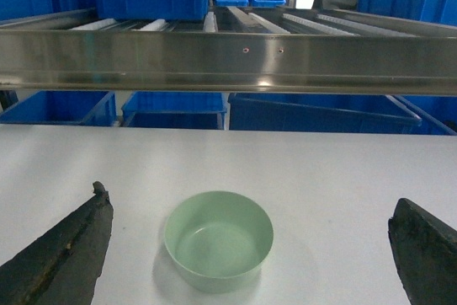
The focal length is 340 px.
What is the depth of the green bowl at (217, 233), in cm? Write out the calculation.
Real size ~ 11.6 cm
Endpoints: (196, 195), (245, 283)
Apparent size = sqrt((245 - 196)**2 + (283 - 195)**2) = 101 px
Depth = focal length * real size / apparent size = 340 * 11.6 / 101 = 39.0 cm
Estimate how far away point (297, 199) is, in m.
0.477
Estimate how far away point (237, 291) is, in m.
0.350
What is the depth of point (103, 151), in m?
0.560
